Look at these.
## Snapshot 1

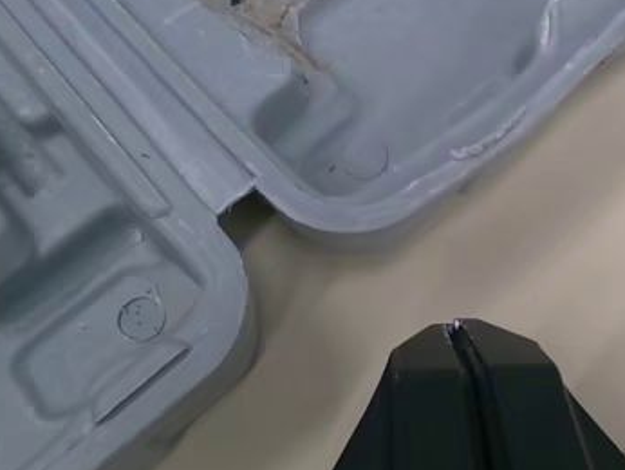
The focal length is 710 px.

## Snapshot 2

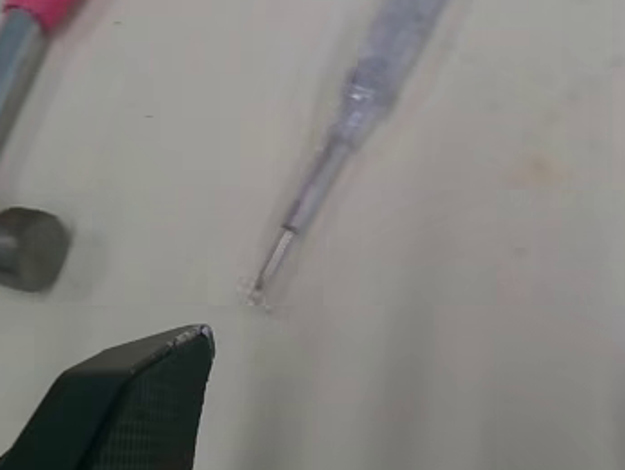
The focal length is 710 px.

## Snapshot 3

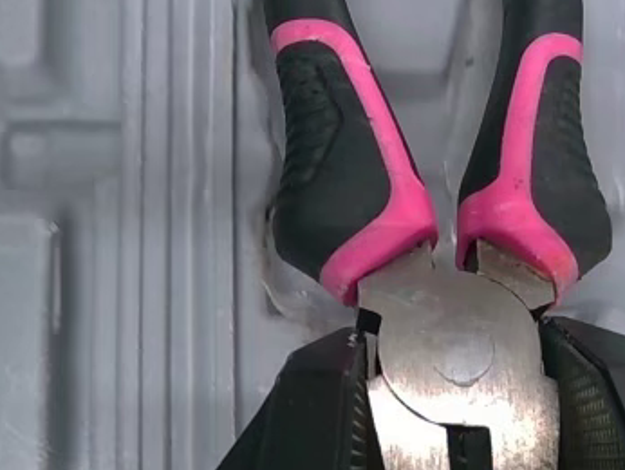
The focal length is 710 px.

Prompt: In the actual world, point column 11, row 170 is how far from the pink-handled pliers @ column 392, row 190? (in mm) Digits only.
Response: 79

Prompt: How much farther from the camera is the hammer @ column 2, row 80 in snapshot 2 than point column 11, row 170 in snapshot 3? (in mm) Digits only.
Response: 63

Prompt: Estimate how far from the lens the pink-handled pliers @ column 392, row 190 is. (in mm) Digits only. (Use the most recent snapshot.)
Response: 94

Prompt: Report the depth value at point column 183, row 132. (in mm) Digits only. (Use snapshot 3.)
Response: 133

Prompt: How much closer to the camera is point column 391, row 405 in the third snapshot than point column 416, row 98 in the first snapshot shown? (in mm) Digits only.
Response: 46

